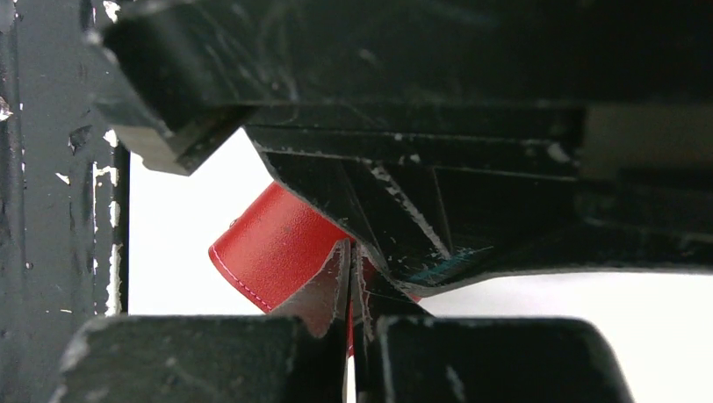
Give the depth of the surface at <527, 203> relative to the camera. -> 0.067 m.
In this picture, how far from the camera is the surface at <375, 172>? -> 0.062 m.
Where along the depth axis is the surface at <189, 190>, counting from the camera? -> 0.165 m.
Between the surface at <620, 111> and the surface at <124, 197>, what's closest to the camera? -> The surface at <620, 111>.
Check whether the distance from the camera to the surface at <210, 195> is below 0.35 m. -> Yes.
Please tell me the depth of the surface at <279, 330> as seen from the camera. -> 0.033 m.
